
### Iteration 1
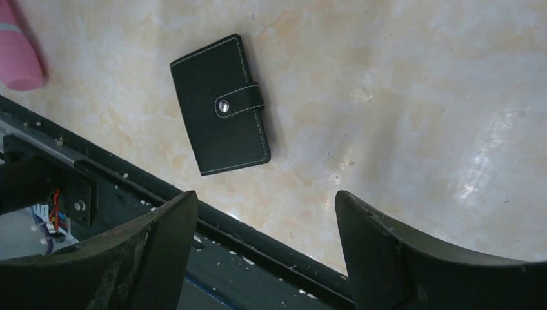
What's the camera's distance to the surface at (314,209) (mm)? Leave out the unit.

233

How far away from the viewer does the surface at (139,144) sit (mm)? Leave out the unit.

305

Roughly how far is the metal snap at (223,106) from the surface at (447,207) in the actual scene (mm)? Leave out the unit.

180


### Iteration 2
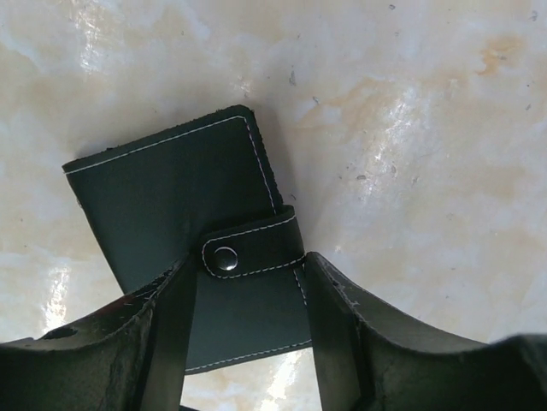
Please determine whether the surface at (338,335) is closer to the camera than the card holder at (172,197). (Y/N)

Y

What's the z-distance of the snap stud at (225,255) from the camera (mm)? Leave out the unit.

139

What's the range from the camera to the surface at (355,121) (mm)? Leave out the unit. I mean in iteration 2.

141

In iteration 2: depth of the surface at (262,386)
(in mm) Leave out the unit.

192


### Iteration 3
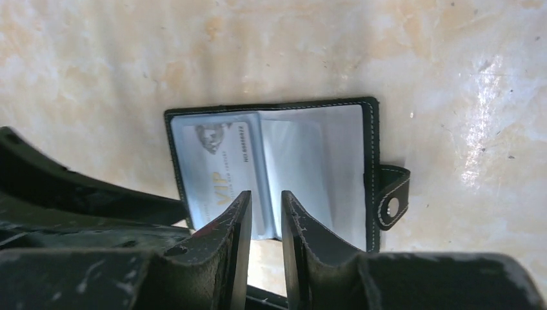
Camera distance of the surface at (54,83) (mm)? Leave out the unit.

264


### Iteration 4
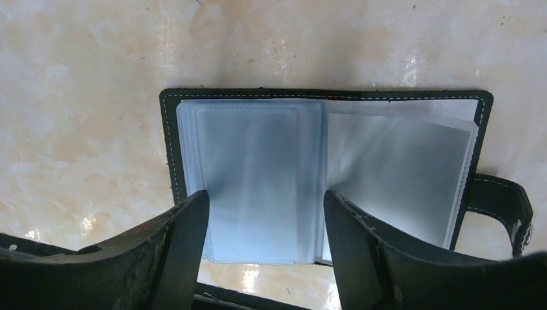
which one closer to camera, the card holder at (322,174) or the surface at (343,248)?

surface at (343,248)


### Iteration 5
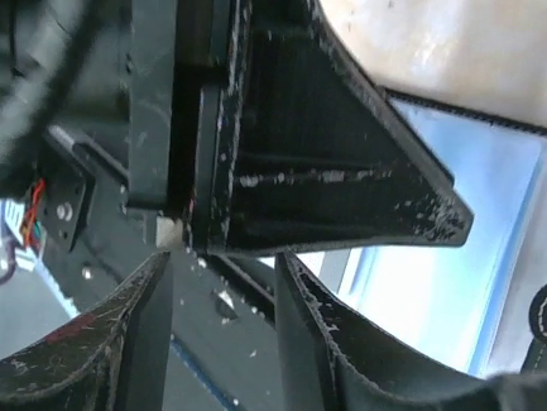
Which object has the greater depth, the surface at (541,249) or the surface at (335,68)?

surface at (541,249)

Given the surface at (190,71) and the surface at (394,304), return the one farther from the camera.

surface at (394,304)

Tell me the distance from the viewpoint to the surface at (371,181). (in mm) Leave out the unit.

159

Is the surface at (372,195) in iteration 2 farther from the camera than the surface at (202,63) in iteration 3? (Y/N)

N

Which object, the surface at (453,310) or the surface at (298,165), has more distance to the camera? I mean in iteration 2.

surface at (453,310)

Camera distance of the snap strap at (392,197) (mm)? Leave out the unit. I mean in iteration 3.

133

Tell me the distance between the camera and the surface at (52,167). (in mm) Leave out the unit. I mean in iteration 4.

174

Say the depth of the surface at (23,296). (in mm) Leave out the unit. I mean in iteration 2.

173

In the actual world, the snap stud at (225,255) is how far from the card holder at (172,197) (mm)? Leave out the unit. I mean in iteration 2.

29

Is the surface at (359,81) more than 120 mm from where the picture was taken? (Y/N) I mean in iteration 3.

Y

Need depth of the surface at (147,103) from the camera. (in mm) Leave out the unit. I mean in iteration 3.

226

